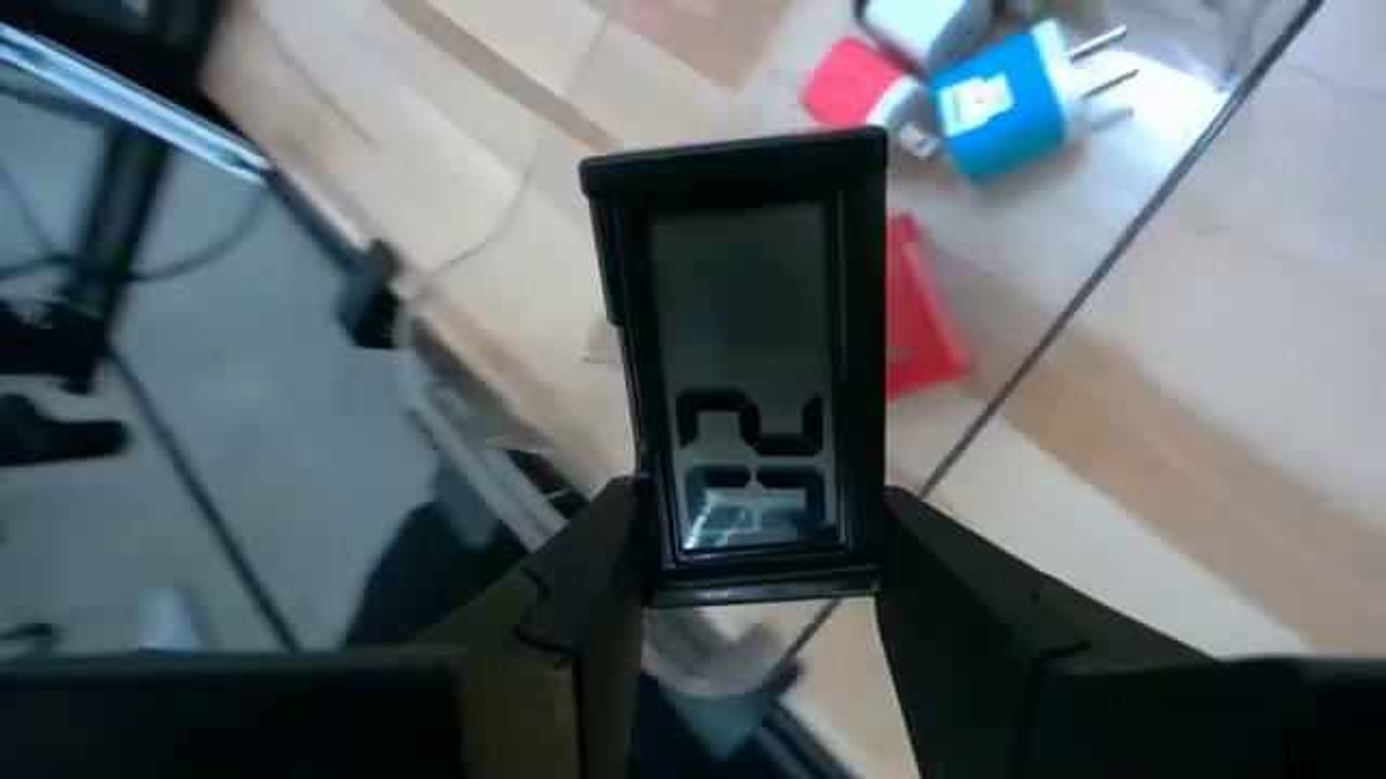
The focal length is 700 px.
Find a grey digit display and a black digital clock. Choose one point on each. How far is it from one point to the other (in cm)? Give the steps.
Grey digit display: at (743, 295), depth ≈ 9.4 cm
Black digital clock: at (739, 226), depth ≈ 9.0 cm
Offset across the image ≈ 0.9 cm
Depth offset = 9.4 − 9.0 = 0.4 cm
Distance = √(offset across the image² + depth offset²) = √(0.9² + 0.4²) = 1.0 cm
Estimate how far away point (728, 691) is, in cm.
29.4
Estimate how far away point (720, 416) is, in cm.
9.9
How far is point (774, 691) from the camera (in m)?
0.285
